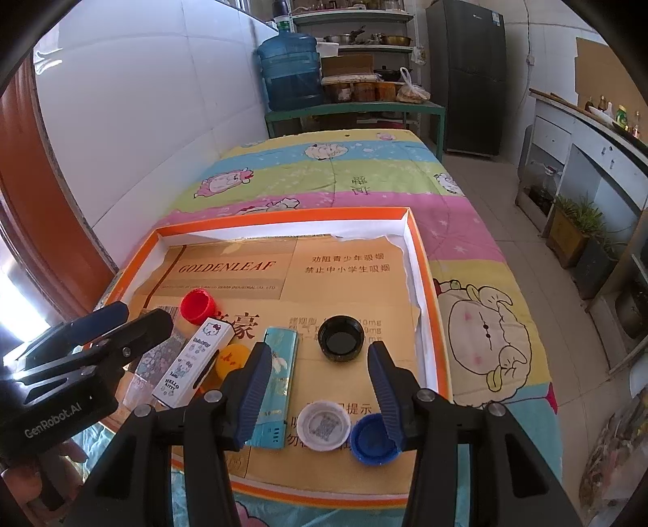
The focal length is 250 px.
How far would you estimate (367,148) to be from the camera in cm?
43.6

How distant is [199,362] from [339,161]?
0.38m

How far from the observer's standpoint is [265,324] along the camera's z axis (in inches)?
7.16

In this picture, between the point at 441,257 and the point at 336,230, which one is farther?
the point at 336,230

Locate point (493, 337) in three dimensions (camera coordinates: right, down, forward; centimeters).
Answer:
(13.1, 4.1, 15.4)

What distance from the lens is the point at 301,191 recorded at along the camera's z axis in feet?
1.08

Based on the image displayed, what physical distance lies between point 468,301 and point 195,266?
0.27m

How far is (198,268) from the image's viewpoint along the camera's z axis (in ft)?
0.79

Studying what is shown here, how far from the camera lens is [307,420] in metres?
0.13

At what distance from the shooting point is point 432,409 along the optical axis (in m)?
0.07

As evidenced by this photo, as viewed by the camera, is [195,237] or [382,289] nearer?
[382,289]

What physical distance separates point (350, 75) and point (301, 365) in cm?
119.9

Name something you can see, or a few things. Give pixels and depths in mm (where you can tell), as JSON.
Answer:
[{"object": "teal box", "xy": [274, 385], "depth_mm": 141}, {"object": "blue cap", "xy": [373, 443], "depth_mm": 115}, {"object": "tray", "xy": [421, 260], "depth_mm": 175}, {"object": "white cap", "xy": [323, 425], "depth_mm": 129}, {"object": "blue water jug", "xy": [290, 73]}, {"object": "striped cartoon blanket", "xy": [348, 178], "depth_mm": 342}]

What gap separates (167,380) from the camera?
13.3 cm

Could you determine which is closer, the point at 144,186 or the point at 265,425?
the point at 265,425

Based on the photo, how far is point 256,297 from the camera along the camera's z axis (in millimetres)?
201

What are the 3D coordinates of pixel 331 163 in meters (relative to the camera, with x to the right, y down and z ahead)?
(0.017, -0.204, 0.390)

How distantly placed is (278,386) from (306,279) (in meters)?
0.10
